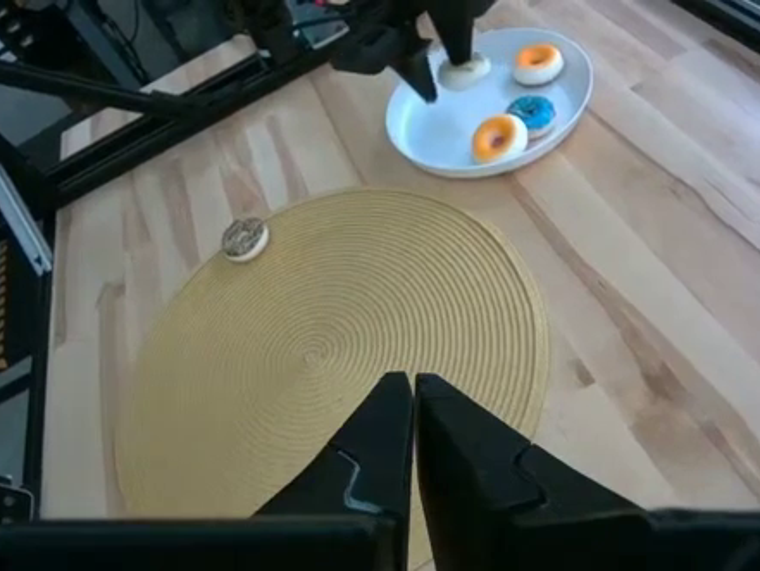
Q1. Looking at a transparency of this image from its reverse side, is the sprinkled donut seen at (498, 144) to the right or left?
A. left
B. right
A1. A

Q2. Sliding the sprinkled donut seen at (498, 144) straight sideways out of the frame, which way is the longer trip, right or left?
A. right
B. left
A2. B

